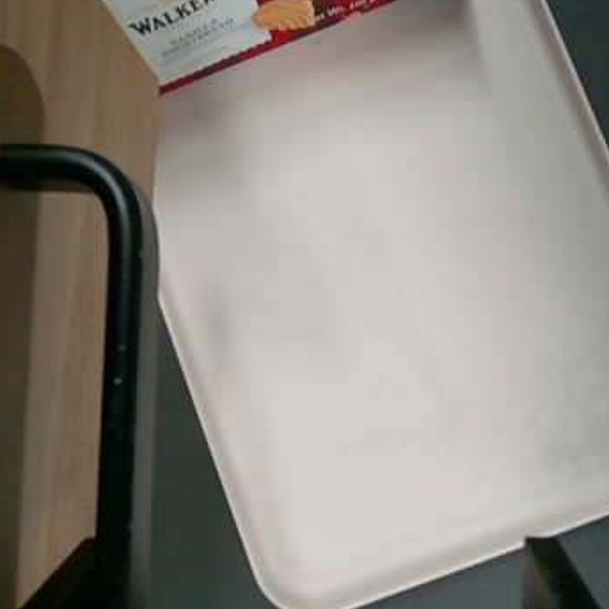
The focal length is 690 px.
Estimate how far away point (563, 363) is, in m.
0.39
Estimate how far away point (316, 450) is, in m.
0.39
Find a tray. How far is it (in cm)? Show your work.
Pixel: (439, 366)
Endpoints: (300, 41), (507, 549)
Size in the image = sqrt((507 - 300)^2 + (549 - 41)^2) = 549 px
Actual size ≈ 31.6 cm
Distance = focal length * actual size / size in the image = 690 * 31.6 / 549 = 39.7 cm
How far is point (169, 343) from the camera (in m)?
0.40
